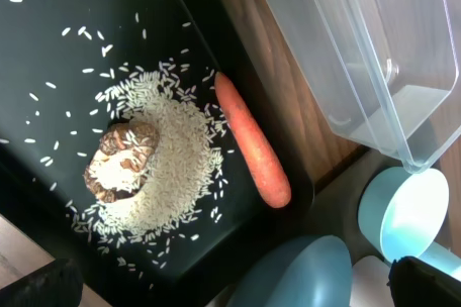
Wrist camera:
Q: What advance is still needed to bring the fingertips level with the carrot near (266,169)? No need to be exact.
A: 18 cm
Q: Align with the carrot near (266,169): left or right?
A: right
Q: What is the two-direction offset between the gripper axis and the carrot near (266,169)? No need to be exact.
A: 3 cm right, 6 cm down
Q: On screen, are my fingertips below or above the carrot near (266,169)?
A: below
